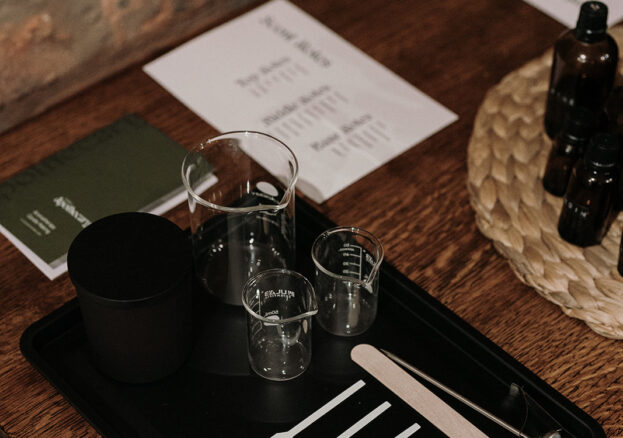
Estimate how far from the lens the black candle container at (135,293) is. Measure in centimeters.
72.4 cm
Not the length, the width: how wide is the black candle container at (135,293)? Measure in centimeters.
6.3 cm
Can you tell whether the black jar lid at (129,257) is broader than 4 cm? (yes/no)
yes
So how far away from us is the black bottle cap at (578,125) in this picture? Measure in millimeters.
837 mm
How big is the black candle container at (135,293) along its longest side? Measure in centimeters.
9.7 cm
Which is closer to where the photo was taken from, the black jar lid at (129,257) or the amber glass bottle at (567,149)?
the black jar lid
